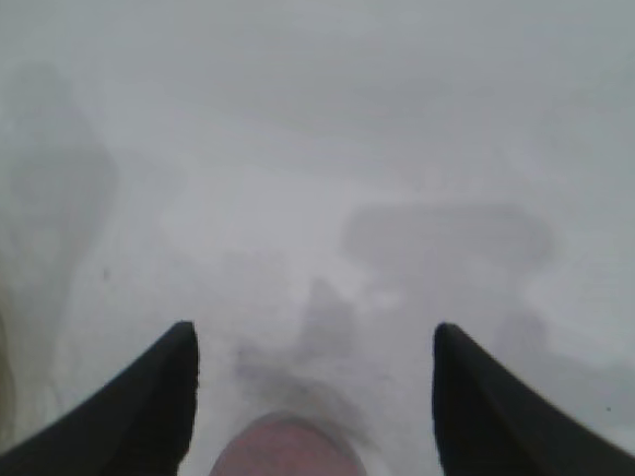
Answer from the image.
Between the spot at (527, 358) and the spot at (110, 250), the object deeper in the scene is the spot at (110, 250).
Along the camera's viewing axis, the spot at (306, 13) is 26 cm out.
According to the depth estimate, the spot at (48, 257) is 27 cm from the camera.
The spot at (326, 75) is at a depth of 26 cm.
